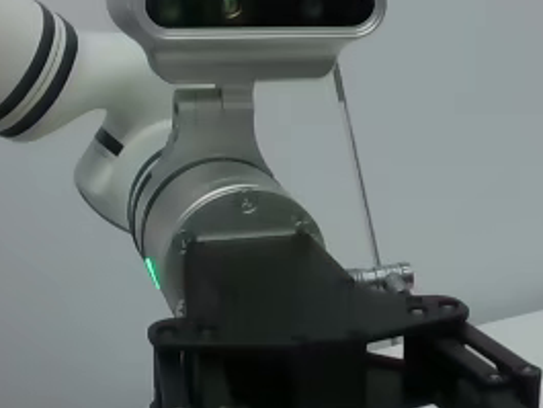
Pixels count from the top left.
Estimate how far the surface at [349, 236] lies from the surface at [472, 218] in the physical scene.
[A] 8.5 centimetres
[B] 5.2 centimetres
A
Has the surface at [472, 218] got more than 200 centimetres of space between it and the camera?
[A] No
[B] Yes
A
Please report the distance between the lens and the surface at [349, 236].
[A] 48.3 centimetres
[B] 83.1 centimetres
B
If you stretched a string from the surface at [33, 255] straight to the surface at [50, 189], how long would it be?
[A] 9.4 centimetres
[B] 4.4 centimetres
B
Can you tell how far the surface at [50, 189] is from the camera?
[A] 119.1 centimetres
[B] 81.5 centimetres
[C] 55.7 centimetres
B
What's the depth of the surface at [33, 255] in this frame?
[A] 81.9 centimetres
[B] 169.7 centimetres
[C] 39.6 centimetres
A
the depth at the surface at [482, 91]?
[A] 56.8 centimetres
[B] 82.4 centimetres
[C] 39.2 centimetres
B
How far does the camera sit from the surface at [42, 171]?
[A] 171.2 centimetres
[B] 38.6 centimetres
[C] 18.3 centimetres
[D] 81.3 centimetres
D
